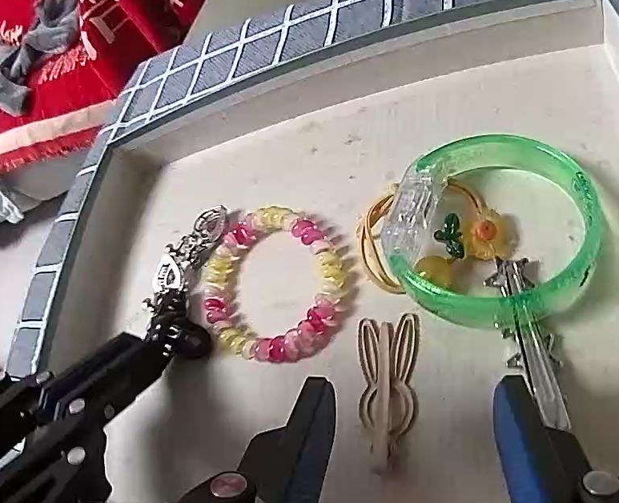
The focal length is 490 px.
Checking: how far is pixel (255, 318) from pixel (528, 151)? Use centimeters. Format: JSON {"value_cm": 12.6}
How far back from the lens is pixel (466, 453)? Use centimeters. Format: JSON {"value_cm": 13.7}
What margin of depth does pixel (167, 27) have over pixel (528, 151)? Use centimeters. Format: JSON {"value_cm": 56.9}
Which is closer: pixel (160, 283), pixel (255, 413)? Format: JSON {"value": "pixel (255, 413)"}
camera to pixel (169, 428) distance pls
Use centimeters. Format: JSON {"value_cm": 20.2}
Please report the distance between the lens and pixel (255, 318). Use centimeters. Format: JSON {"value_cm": 20.3}
Not the pixel distance, the real one: how far is pixel (466, 453) from pixel (160, 283)? Use centimeters. Format: JSON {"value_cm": 16.4}
